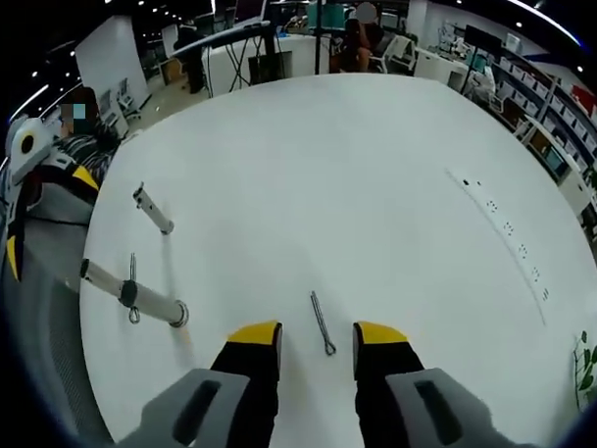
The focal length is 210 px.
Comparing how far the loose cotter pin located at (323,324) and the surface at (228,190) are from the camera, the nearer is the loose cotter pin located at (323,324).
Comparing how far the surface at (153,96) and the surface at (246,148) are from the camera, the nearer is the surface at (246,148).
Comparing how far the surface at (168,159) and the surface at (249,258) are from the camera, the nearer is the surface at (249,258).
